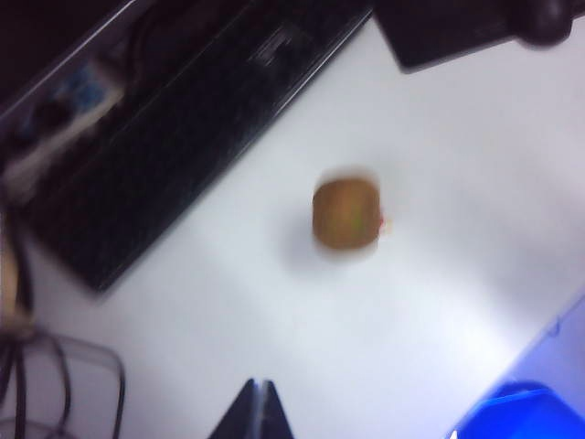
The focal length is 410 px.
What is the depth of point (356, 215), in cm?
30.6
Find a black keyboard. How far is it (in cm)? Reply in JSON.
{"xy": [106, 201], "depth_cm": 40.1}
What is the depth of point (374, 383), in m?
0.354
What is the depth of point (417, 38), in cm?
47.8
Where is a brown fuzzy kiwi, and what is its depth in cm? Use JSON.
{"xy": [345, 203], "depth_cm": 30.7}
